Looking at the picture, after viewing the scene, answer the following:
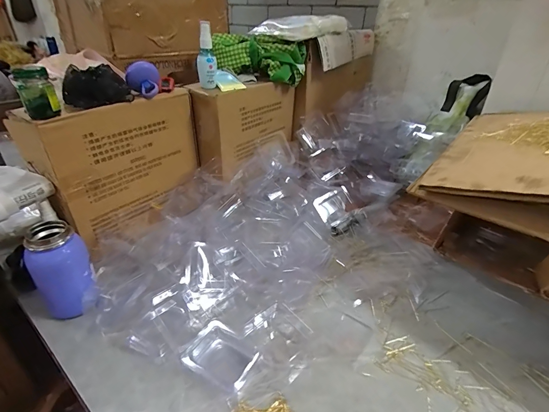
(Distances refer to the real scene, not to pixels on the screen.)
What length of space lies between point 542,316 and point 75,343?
73.9 centimetres

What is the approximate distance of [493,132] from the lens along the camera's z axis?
570 mm

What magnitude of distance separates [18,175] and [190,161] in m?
0.299

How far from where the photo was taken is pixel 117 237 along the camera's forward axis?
595mm

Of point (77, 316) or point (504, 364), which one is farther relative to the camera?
point (77, 316)

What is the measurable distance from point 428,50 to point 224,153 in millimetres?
682

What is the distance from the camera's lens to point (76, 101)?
521 millimetres

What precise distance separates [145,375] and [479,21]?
103.8cm

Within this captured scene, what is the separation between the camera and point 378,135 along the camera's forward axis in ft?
2.778

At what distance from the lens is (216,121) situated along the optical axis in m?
0.662

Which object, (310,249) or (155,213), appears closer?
(310,249)

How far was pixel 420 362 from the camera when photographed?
1.436ft

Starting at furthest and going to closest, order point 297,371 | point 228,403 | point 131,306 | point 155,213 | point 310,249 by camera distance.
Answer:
1. point 155,213
2. point 310,249
3. point 131,306
4. point 297,371
5. point 228,403

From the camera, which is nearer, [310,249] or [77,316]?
[77,316]

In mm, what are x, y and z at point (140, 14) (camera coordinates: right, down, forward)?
(-305, -439, 714)

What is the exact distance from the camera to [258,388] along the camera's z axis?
1.312 ft

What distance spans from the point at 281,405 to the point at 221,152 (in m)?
0.483

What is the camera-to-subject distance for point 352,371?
16.68 inches

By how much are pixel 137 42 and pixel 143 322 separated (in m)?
0.603

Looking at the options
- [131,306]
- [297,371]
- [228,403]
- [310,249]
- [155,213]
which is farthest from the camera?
[155,213]

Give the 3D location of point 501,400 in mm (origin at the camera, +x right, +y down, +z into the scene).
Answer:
(287, 246, 396)

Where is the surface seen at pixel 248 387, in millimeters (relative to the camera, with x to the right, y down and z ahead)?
(-33, 233, 400)

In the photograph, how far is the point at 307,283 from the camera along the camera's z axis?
545 millimetres
